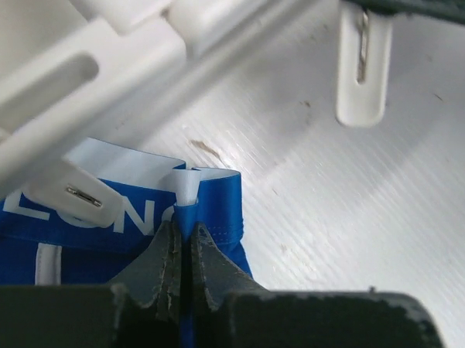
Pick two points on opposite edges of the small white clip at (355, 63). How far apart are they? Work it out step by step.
True span ≈ 1.5 cm
Edge pixels: (338, 63), (388, 65)
Apparent span = √((388 − 338)² + (65 − 63)²) = 50 px
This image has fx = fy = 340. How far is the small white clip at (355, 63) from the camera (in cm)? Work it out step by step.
Depth = focal length × true span / apparent span = 340 × 1.5 / 50 = 10.2 cm
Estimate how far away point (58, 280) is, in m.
0.145
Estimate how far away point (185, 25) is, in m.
0.078
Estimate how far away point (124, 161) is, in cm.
15.3
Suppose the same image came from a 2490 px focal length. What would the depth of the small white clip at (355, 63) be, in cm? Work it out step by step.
Depth = focal length × true span / apparent span = 2490 × 1.5 / 50 = 74.7 cm
